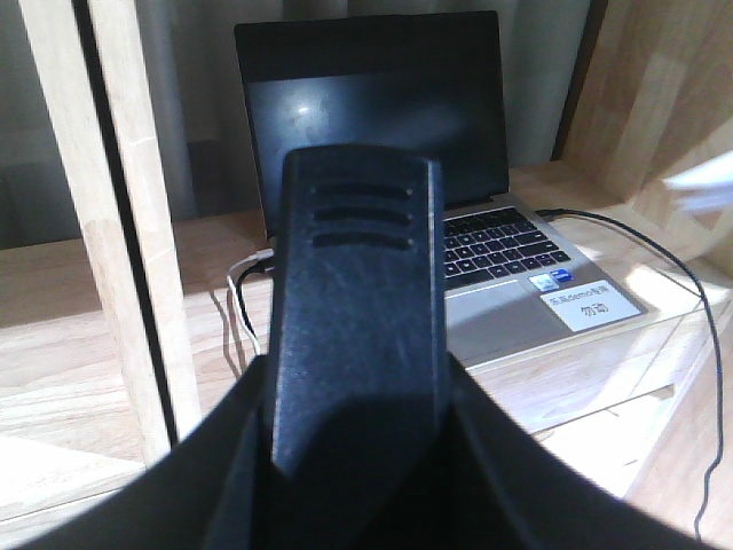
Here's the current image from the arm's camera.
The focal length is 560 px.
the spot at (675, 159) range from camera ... 0.652 meters
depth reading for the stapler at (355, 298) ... 0.097 meters
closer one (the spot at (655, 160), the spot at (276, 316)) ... the spot at (276, 316)
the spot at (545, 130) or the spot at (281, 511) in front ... the spot at (281, 511)
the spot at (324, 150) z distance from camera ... 0.108 meters
